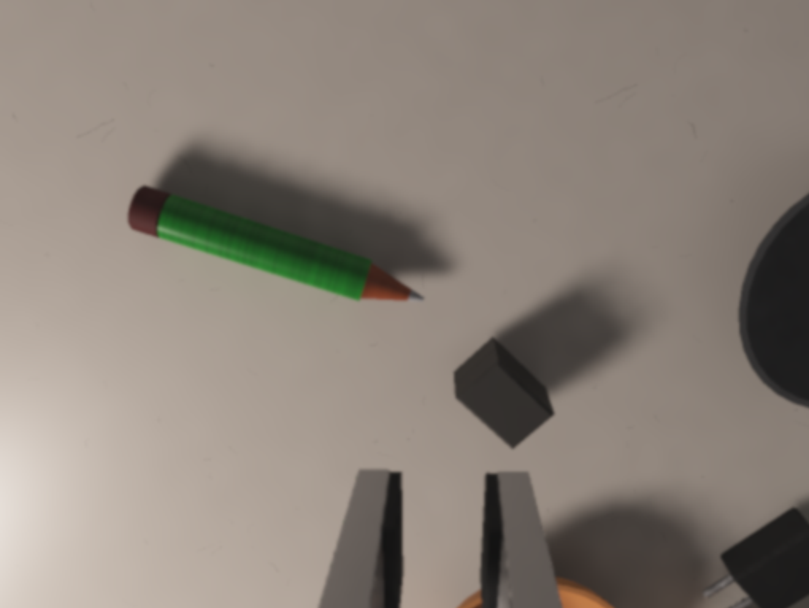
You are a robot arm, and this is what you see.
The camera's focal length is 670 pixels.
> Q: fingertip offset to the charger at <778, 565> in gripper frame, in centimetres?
15.7 centimeters to the right, 15.7 centimeters down, 15.5 centimeters forward
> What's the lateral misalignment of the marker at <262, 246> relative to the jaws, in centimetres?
7.0 centimeters to the left
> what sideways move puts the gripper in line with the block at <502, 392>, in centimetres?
2.1 centimeters to the right
